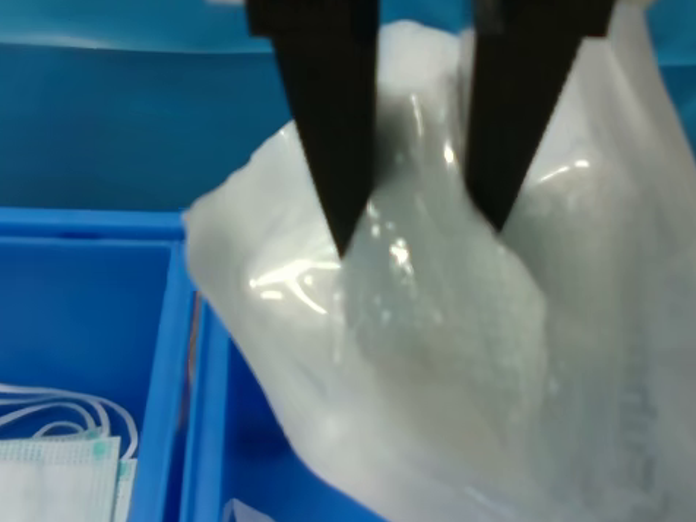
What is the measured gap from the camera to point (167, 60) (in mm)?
450

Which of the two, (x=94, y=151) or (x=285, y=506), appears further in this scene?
(x=94, y=151)

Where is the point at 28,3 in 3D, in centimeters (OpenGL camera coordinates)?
(-14.6, 11.8, -42.4)

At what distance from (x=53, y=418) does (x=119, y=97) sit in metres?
0.165

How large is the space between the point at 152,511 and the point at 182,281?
8.5cm

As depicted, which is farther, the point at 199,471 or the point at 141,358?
the point at 141,358

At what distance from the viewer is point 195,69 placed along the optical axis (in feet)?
1.490

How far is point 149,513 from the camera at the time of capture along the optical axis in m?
0.261

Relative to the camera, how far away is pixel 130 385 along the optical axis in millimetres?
396

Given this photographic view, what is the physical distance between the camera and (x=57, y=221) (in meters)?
0.321

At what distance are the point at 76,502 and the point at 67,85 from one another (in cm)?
20.5

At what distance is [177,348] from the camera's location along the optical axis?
0.296 meters

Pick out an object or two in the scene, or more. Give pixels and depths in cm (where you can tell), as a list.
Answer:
- cotton packet [494,354]
- face mask [3,502]: 37.2 cm

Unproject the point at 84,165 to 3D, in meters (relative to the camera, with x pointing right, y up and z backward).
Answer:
(-0.142, 0.051, -0.496)

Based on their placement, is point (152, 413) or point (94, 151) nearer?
point (152, 413)

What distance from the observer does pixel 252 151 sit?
0.493 m

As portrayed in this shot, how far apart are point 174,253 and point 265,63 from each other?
161 millimetres

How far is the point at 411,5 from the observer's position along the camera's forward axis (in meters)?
0.433
